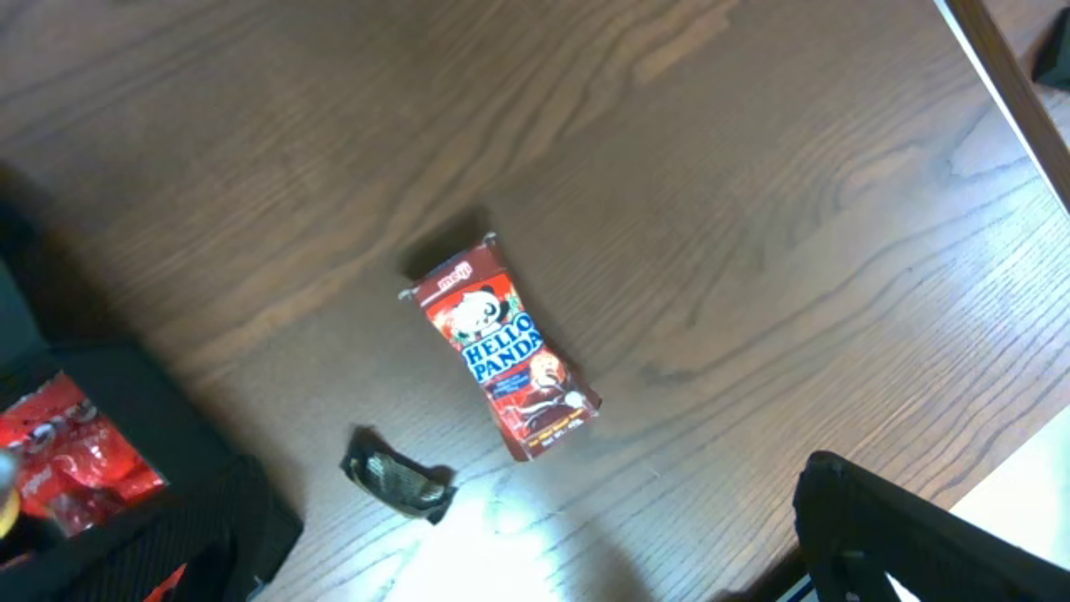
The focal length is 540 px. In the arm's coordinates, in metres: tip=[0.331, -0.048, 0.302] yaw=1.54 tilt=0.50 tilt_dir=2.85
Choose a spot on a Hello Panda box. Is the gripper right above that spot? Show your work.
Hello Panda box: pixel (544, 402)
Spot straight below the gripper: (474, 373)
Offset right in the image ≈ 0.048 m
Offset up in the image ≈ -0.020 m
Image right, in the arm's axes = (cos(yaw), sin(yaw)) = (cos(1.54), sin(1.54)) = (0.031, 1.000)
Image up, in the arm's axes = (-sin(yaw), cos(yaw)) = (-1.000, 0.031)
Move = offset right × image right + offset up × image up = 0.048 × (0.031, 1.000) + (-0.020) × (-1.000, 0.031) = (0.021, 0.047) m
New position = tip + move = (0.331, -0.048) + (0.021, 0.047) = (0.352, -0.001) m
Length of the move = √(0.021² + 0.047²) = 0.051 m
Lined up (within 0.02 m)? 0.051 ≥ 0.02, so no
